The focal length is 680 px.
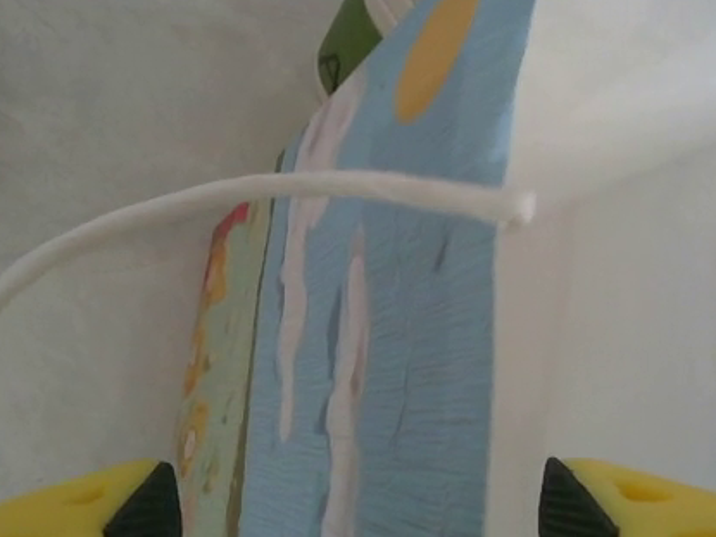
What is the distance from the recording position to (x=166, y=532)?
8.9 cm

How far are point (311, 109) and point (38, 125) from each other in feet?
0.475

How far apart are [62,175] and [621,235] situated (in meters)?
0.254

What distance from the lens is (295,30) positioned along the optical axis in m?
0.394

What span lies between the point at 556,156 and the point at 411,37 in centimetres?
7.3

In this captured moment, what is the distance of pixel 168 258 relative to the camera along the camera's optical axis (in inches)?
13.33

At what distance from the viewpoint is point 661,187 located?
210 millimetres

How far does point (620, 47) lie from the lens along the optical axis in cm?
14.7

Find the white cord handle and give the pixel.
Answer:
(157,211)

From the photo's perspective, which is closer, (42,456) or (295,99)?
(42,456)

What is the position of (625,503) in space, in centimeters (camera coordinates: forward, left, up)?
(7.6, -2.9, -2.6)

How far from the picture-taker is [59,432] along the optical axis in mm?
304

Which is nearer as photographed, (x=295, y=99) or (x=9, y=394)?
(x=9, y=394)

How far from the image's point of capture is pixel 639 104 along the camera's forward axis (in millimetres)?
172

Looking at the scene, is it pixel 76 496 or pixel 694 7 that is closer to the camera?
pixel 76 496

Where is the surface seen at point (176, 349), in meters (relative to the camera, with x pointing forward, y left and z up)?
(0.332, 0.088, -0.039)

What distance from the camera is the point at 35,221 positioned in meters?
0.316

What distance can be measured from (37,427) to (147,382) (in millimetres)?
51
